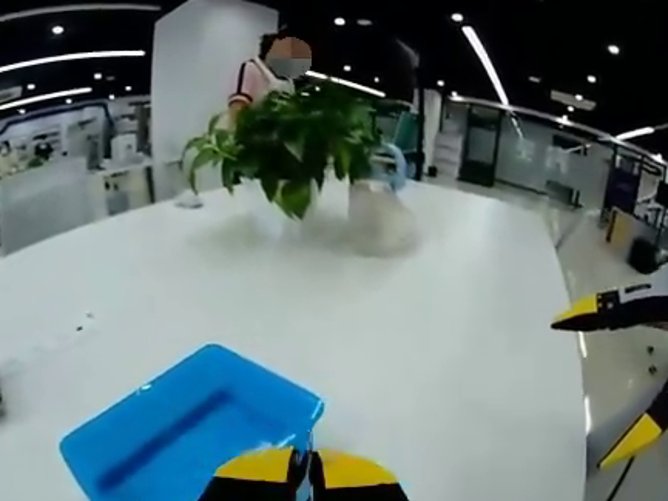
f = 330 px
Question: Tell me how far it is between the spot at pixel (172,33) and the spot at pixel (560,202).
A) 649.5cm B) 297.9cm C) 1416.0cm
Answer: A

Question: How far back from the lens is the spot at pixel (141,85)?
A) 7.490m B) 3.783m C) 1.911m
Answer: B

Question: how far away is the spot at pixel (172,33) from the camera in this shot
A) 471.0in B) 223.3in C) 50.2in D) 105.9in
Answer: D

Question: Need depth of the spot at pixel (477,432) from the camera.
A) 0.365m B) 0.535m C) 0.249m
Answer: C

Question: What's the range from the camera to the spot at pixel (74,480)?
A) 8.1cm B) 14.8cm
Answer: B

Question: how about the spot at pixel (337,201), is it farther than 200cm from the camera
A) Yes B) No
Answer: B

